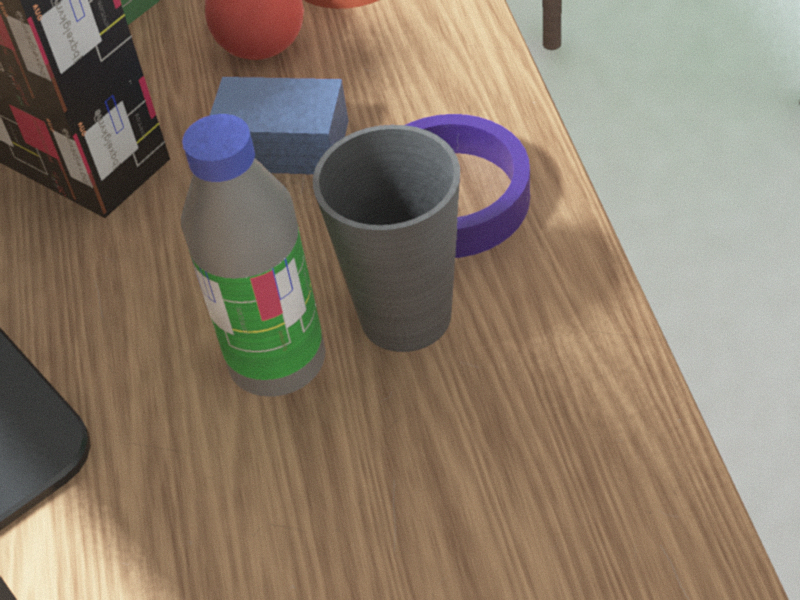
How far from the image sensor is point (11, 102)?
2.416ft

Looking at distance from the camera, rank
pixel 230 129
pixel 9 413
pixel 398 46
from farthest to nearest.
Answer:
pixel 398 46 > pixel 9 413 > pixel 230 129

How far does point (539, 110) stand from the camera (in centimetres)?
79.6

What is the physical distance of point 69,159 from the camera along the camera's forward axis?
74.2 cm

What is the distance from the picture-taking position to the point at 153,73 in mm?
853

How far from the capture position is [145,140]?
0.770 m

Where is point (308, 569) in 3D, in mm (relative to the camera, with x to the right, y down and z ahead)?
(-43, 127, 608)

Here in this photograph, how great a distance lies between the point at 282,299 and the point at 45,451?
0.488ft

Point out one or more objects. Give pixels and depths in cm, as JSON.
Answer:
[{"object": "block", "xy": [286, 118], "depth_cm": 76.1}]

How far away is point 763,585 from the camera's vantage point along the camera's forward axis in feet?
1.910

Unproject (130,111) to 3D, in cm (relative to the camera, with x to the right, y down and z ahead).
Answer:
(-15.7, -11.0, 74.8)

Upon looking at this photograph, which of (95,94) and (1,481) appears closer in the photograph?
(1,481)

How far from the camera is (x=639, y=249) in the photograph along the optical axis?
1.637 metres

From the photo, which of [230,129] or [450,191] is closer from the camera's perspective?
[230,129]

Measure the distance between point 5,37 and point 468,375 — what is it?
0.998ft

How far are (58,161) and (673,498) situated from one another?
0.399 meters

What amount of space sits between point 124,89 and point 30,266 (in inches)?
4.62

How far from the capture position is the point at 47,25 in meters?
0.668
